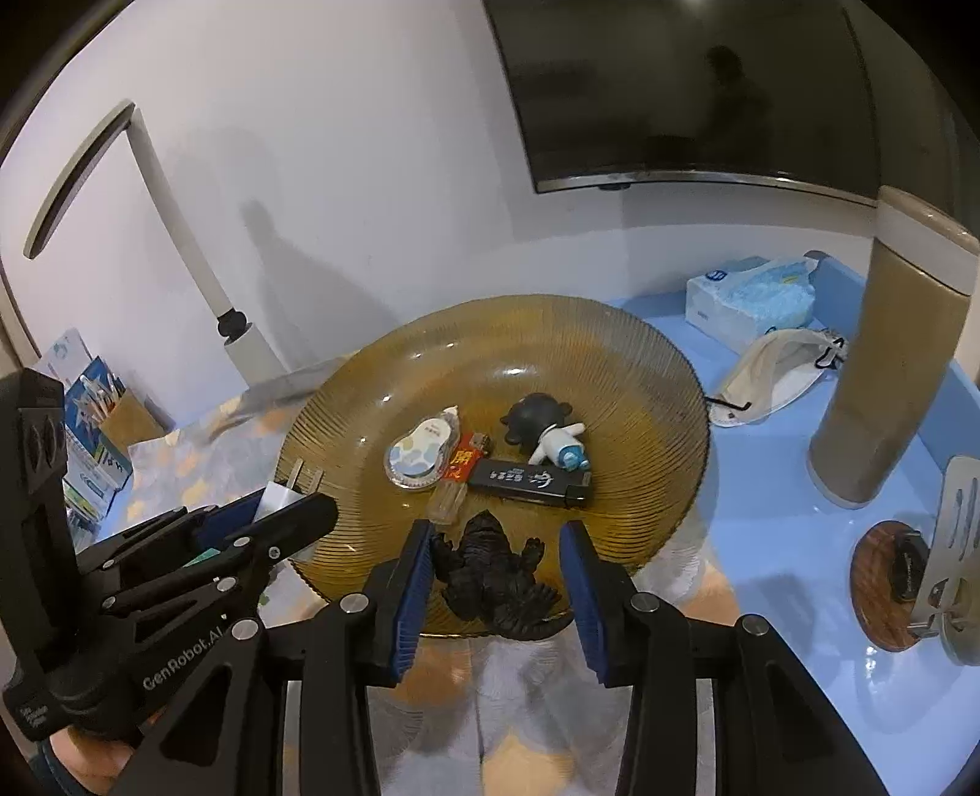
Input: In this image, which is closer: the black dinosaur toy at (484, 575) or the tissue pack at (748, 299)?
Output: the black dinosaur toy
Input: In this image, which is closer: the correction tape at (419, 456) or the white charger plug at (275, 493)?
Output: the white charger plug
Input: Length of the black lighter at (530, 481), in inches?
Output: approx. 3.3 inches
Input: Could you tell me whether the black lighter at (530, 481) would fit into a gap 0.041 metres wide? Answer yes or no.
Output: yes
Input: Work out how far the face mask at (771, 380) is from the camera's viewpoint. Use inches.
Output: approx. 9.6 inches
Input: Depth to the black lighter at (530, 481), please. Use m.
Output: approx. 0.241 metres
